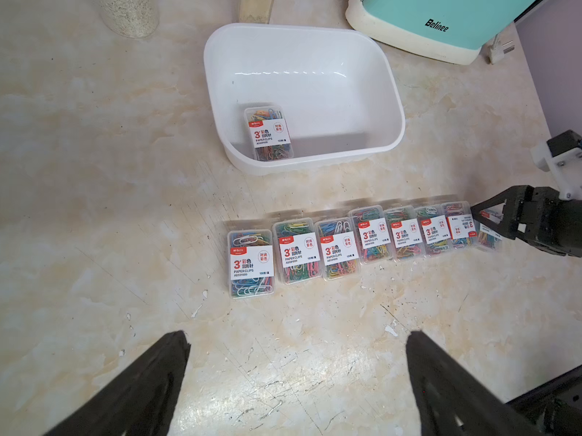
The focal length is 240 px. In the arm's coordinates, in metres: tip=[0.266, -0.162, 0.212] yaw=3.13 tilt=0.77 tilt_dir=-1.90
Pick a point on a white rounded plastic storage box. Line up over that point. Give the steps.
White rounded plastic storage box: at (316, 71)
Going straight down, the gripper lands at: (240, 301)
Offset right in the picture ≈ 0.097 m
Offset up in the picture ≈ 0.306 m
Picture right, in the arm's axes = (cos(yaw), sin(yaw)) = (cos(3.13), sin(3.13)) = (-1.000, 0.012)
Picture up, in the arm's axes = (-sin(yaw), cos(yaw)) = (-0.012, -1.000)
Move = offset right × picture right + offset up × picture up = 0.097 × (-1.000, 0.012) + 0.306 × (-0.012, -1.000) = (-0.101, -0.305) m
Target = tip + move = (0.266, -0.162) + (-0.101, -0.305) = (0.165, -0.467) m
Distance to move = √((-0.101)² + (-0.305)²) = 0.321 m
Lined up before moving (within 0.02 m)? 0.321 ≥ 0.02, so no
